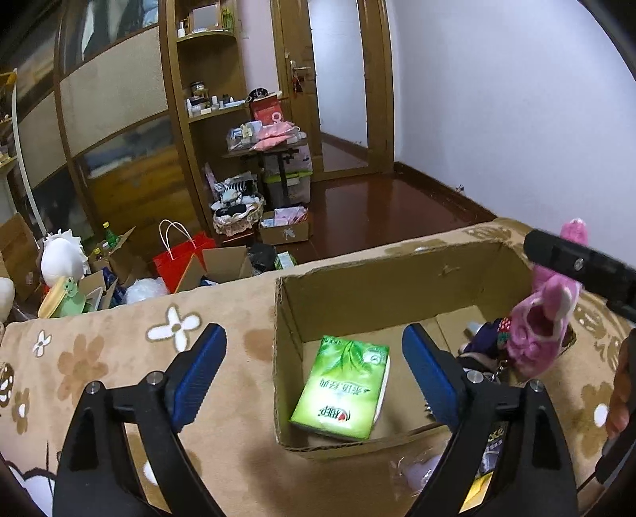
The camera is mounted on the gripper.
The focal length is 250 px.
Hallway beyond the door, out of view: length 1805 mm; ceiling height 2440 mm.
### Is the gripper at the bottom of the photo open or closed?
The gripper is open.

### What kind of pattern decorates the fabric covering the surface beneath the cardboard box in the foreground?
The fabric is decorated with a floral pattern in white and brown on a tan background.

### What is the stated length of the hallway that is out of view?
The stated length of the hallway is 1805 mm.

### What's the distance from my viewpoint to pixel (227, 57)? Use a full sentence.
In camera coordinates, pixel (227, 57) has a depth of 917mm.

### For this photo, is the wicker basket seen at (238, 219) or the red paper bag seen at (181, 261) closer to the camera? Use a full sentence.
Weighing the wicker basket seen at (238, 219) against the red paper bag seen at (181, 261) for camera distance, the nearer is the red paper bag.

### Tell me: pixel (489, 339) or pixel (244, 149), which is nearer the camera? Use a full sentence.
The nearer to the camera, of pixel (489, 339) and pixel (244, 149), is pixel (489, 339).

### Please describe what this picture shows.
The picture shows a black gripper with blue pads in front of an open cardboard box holding a green package, with a pink plush item held up at the right and a cluttered room with wooden furniture and a door in the background.

